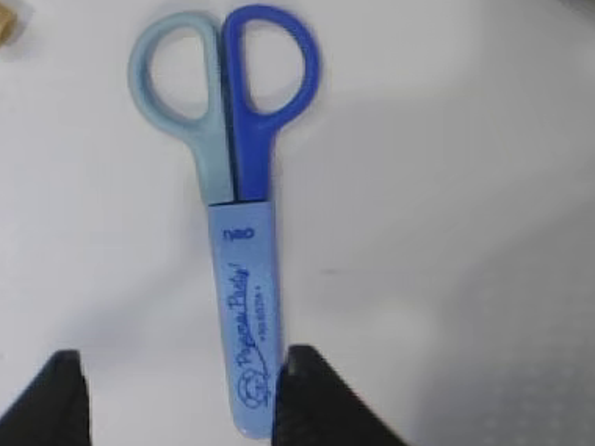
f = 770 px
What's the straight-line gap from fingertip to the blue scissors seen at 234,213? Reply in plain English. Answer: Close to 9.8 cm.
